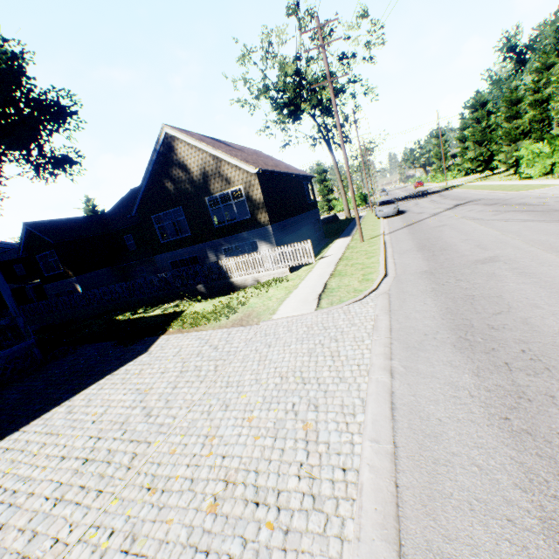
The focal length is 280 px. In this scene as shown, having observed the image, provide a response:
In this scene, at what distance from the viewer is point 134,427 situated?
17.1 feet

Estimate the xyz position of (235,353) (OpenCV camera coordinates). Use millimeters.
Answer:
(-1121, 1876, 7105)

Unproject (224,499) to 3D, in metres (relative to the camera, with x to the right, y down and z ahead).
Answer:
(-0.64, 2.57, 3.27)

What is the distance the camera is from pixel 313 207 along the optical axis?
96.3 feet

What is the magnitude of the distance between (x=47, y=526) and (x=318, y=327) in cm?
570

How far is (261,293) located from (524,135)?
39.9 metres

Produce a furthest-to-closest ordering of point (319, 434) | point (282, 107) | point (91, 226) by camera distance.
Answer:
point (282, 107) → point (91, 226) → point (319, 434)

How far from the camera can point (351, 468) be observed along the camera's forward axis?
3.24 metres

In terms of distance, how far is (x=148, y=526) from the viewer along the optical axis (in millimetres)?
3232

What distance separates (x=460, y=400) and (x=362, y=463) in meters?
1.65

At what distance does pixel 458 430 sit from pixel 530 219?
12752 mm

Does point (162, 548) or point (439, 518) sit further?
point (162, 548)

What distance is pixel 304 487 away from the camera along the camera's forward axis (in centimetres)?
315

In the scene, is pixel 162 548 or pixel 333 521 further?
pixel 162 548

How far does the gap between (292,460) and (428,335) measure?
11.7ft

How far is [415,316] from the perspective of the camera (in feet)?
20.9

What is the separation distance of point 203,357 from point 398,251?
9884 millimetres

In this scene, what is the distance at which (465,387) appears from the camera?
3973mm

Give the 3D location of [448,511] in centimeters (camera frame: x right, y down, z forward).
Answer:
(158, 216, 261)

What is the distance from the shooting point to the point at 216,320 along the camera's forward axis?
10.1 metres

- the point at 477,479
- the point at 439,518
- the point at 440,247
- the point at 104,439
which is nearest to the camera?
the point at 439,518

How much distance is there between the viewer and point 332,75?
30.9 metres

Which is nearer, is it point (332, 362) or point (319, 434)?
point (319, 434)
